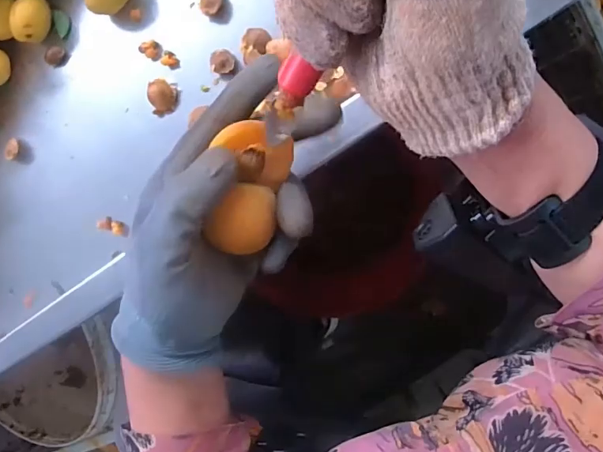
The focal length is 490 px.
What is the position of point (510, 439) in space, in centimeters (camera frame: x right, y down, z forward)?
(10.5, 11.4, 21.8)

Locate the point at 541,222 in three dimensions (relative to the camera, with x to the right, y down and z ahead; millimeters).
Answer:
(105, 1, 196)

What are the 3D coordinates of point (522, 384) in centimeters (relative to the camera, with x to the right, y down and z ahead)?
(12.1, 9.2, 24.3)

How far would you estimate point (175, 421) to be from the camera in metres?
0.266

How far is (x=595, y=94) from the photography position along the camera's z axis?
0.493 metres

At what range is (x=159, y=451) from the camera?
26.2 centimetres

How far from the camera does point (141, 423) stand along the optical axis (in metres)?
0.270

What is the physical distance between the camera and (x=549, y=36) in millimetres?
560

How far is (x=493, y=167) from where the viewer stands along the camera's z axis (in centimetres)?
19.1

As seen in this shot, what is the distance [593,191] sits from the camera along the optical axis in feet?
0.604

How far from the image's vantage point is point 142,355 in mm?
248

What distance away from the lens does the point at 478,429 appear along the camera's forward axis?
241 mm
